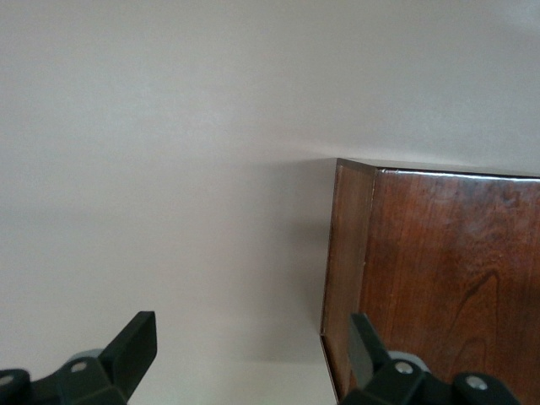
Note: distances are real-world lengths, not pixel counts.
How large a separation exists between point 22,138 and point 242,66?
0.403 meters

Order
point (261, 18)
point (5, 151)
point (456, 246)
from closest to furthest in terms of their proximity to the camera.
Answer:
point (456, 246) < point (261, 18) < point (5, 151)

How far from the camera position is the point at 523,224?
0.378 metres

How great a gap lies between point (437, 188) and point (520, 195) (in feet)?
0.318

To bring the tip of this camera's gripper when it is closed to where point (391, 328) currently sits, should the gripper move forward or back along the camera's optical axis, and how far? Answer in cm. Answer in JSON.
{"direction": "forward", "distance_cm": 23.8}

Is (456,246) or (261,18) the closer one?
(456,246)

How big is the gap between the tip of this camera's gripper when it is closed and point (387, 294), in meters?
0.277

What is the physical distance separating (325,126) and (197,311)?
0.418m

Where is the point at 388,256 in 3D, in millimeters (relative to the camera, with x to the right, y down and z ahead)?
(137, 59, 385)

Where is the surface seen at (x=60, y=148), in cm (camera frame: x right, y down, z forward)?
(-37.2, -10.0, 56.8)

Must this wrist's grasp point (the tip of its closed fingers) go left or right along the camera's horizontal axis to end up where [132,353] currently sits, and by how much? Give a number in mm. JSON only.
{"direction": "left", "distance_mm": 44}

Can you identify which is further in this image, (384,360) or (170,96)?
(170,96)

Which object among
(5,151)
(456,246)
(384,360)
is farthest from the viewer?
(5,151)

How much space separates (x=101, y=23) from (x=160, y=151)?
0.738 feet

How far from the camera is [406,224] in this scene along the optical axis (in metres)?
0.377

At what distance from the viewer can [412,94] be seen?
1.821 ft

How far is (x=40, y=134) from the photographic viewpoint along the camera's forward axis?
563mm

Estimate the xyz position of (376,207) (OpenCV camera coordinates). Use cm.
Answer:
(11.9, 0.1, 37.4)

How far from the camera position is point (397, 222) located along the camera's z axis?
1.237 feet

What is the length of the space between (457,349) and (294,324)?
29.7 centimetres

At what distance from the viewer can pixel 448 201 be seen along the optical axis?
1.223ft

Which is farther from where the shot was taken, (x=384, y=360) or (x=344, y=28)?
(x=344, y=28)

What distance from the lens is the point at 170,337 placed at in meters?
0.636

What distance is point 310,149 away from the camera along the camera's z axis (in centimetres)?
57.1

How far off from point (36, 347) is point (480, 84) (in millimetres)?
955

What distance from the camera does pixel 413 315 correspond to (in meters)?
0.399

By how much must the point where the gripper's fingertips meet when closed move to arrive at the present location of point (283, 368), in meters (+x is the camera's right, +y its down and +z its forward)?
(0.033, 0.262, 0.486)
